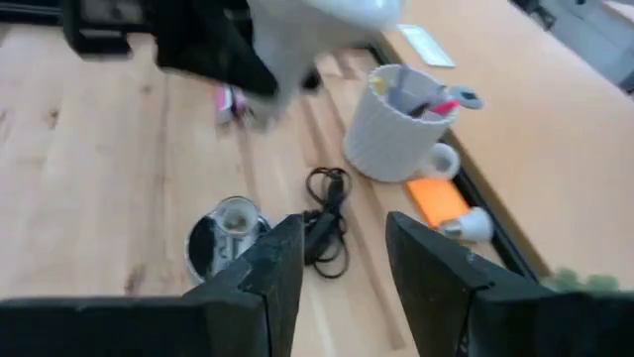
For pixel (41, 202) versus pixel (335, 165), closer to the camera is pixel (41, 202).
Measured from the camera, the closer of pixel (567, 337) and pixel (242, 63) is pixel (567, 337).
Between pixel (230, 229) and pixel (585, 17), the one lying at greater depth is pixel (585, 17).
From the lens, pixel (382, 55) is about 0.678 metres away.
Between pixel (585, 17) and pixel (382, 55), the distance is 3.609 metres.
Measured point to point, pixel (567, 337) and pixel (335, 165) are 0.427 metres apart.
